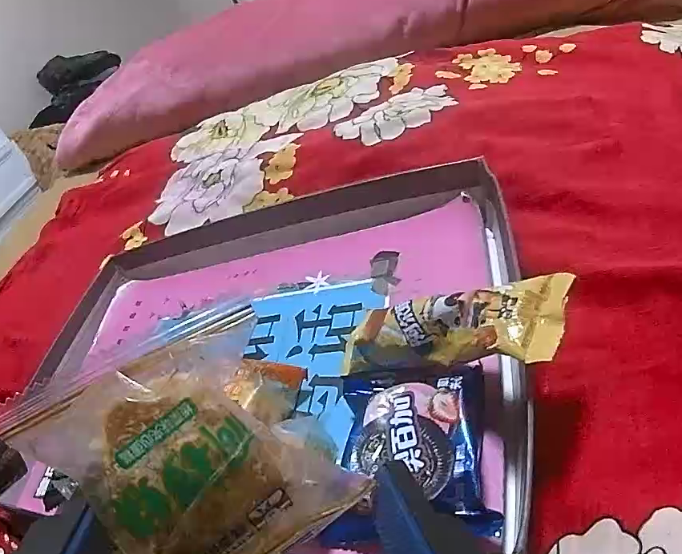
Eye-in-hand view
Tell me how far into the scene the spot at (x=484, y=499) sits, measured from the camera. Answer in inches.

Estimated at 6.2 inches.

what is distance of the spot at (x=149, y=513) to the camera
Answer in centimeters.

About 8.4 centimeters.

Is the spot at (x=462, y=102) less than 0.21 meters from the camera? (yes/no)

No

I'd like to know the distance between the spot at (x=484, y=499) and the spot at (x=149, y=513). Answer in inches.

About 4.8 inches apart.

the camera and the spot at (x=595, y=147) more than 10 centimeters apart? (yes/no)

Yes

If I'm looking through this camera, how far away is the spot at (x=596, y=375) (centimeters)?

18.3 centimeters.

